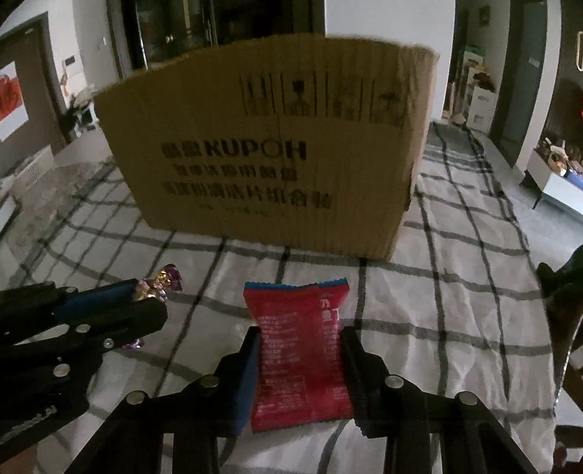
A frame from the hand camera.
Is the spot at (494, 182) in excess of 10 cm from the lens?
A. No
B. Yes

B

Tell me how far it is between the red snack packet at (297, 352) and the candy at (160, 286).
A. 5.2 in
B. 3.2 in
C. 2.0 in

B

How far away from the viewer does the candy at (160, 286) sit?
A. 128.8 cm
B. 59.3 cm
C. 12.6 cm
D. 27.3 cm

C

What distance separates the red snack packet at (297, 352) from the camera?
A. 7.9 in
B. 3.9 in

B

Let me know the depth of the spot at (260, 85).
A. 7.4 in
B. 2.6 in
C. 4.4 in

C

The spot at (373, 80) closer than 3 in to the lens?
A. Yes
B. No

B

